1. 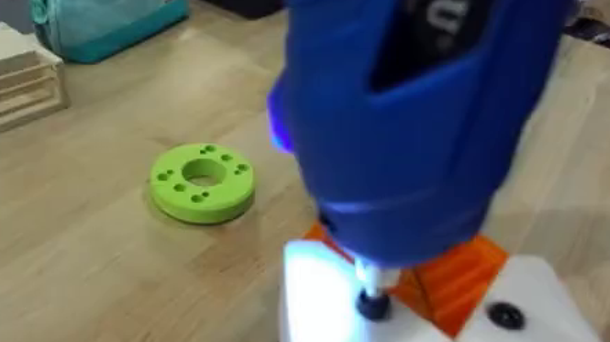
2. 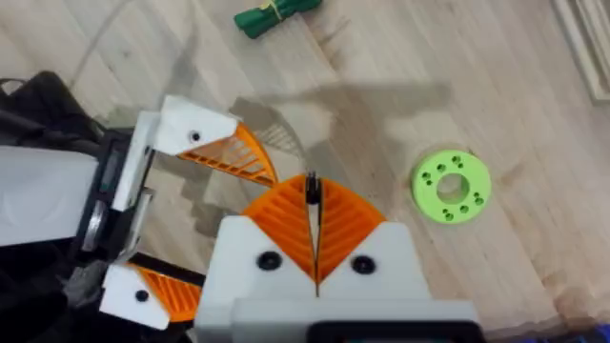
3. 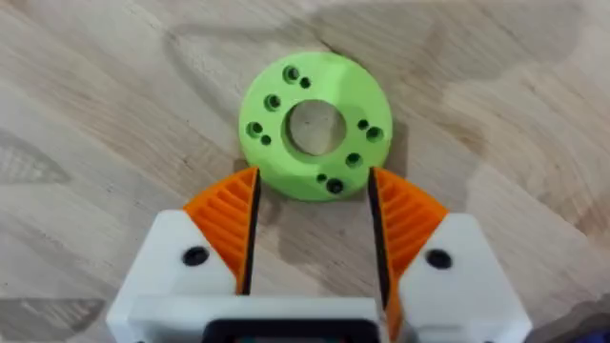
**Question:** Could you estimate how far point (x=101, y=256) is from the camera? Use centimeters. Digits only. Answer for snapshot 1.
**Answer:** 35.3

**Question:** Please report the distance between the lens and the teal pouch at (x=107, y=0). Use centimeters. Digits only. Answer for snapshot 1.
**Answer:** 57.6

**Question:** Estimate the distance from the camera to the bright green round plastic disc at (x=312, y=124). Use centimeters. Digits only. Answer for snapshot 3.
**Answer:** 22.0

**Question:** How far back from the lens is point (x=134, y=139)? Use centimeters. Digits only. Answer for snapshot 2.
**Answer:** 23.2

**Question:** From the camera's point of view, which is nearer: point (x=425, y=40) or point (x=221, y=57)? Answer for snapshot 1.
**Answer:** point (x=425, y=40)

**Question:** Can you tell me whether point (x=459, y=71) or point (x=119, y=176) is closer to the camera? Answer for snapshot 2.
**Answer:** point (x=119, y=176)

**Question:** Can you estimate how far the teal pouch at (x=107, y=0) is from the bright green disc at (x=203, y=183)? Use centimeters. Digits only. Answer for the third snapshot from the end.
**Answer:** 29.3

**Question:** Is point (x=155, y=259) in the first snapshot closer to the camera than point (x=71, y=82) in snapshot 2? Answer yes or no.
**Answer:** yes

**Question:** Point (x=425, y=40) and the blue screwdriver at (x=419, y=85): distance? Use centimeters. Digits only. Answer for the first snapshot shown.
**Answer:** 0.8

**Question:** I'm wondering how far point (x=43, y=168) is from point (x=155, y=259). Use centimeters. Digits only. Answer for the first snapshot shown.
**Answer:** 14.6

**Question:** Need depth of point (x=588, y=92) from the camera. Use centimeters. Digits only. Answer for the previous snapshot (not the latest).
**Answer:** 39.8

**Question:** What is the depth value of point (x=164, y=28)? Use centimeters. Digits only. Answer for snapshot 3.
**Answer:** 21.1

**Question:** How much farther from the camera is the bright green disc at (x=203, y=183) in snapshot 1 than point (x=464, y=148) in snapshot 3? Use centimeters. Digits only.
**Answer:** 21.2

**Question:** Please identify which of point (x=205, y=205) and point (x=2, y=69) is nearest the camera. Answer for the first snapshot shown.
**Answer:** point (x=205, y=205)

